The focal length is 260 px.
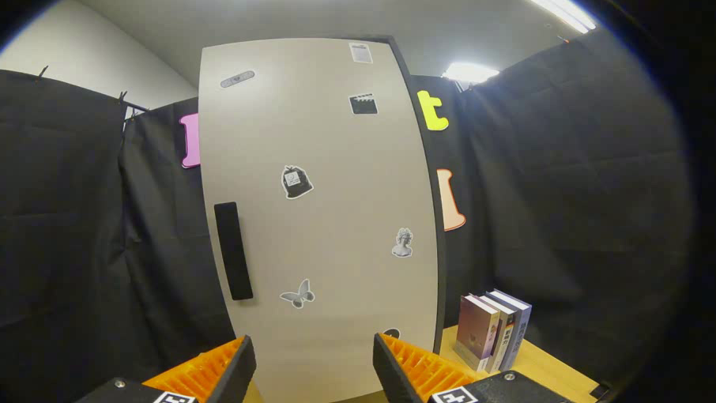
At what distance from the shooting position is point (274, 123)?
1.049 feet

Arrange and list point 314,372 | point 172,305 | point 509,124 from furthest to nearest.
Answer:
point 509,124 → point 172,305 → point 314,372

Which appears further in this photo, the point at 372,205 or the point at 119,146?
the point at 119,146

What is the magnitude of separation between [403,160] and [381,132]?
0.056 meters

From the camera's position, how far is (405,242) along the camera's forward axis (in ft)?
1.186

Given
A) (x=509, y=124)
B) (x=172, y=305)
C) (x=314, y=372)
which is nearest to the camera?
(x=314, y=372)

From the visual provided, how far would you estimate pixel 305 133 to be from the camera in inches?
13.02

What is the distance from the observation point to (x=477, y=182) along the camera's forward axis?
3.716 feet

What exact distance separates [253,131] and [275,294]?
24.8cm

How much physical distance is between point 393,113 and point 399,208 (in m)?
0.164

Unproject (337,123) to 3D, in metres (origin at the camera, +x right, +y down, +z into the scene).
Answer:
(-0.025, -0.125, 0.346)

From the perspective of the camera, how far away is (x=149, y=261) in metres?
0.724

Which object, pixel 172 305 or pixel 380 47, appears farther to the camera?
pixel 172 305

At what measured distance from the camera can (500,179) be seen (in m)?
1.053

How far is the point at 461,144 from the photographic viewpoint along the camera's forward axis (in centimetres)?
116.1

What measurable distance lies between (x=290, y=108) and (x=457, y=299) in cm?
107.0

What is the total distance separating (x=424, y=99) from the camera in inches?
46.48

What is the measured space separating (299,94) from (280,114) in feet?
0.149

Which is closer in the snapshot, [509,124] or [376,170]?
[376,170]

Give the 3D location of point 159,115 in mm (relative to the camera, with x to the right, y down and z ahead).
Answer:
(-961, -544, 957)

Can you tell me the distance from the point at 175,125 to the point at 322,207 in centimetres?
111.1

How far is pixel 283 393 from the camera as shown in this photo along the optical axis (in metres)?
0.291

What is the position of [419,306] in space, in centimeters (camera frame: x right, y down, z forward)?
(10.1, 18.1, 36.4)
